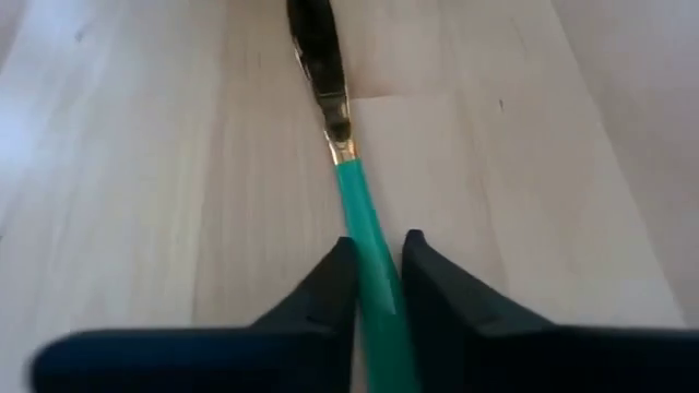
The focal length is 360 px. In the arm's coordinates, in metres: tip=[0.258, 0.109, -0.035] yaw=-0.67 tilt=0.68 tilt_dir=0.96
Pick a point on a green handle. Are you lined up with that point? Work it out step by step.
Green handle: pixel (384, 321)
Where the gripper would land, going straight down: (382, 256)
Offset right in the image ≈ -0.001 m
Offset up in the image ≈ -0.018 m
Image right, in the arm's axes = (cos(yaw), sin(yaw)) = (cos(-0.67), sin(-0.67)) = (0.784, -0.621)
Image up, in the arm's axes = (-sin(yaw), cos(yaw)) = (0.621, 0.784)
Move = offset right × image right + offset up × image up = -0.001 × (0.784, -0.621) + (-0.018) × (0.621, 0.784) = (-0.012, -0.013) m
Target = tip + move = (0.258, 0.109) + (-0.012, -0.013) = (0.246, 0.096) m
Distance to move = √((-0.012)² + (-0.013)²) = 0.018 m
Lined up (within 0.02 m)? 0.018 < 0.02, so yes
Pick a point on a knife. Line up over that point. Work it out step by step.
Knife: pixel (311, 20)
Where the gripper would land, going straight down: (382, 256)
Offset right in the image ≈ -0.022 m
Offset up in the image ≈ 0.072 m
Image right, in the arm's axes = (cos(yaw), sin(yaw)) = (cos(-0.67), sin(-0.67)) = (0.784, -0.621)
Image up, in the arm's axes = (-sin(yaw), cos(yaw)) = (0.621, 0.784)
Move = offset right × image right + offset up × image up = -0.022 × (0.784, -0.621) + 0.072 × (0.621, 0.784) = (0.027, 0.070) m
Target = tip + move = (0.258, 0.109) + (0.027, 0.070) = (0.285, 0.179) m
Distance to move = √(0.027² + 0.070²) = 0.075 m
Lined up before the move (within 0.02 m)? 0.075 ≥ 0.02, so no
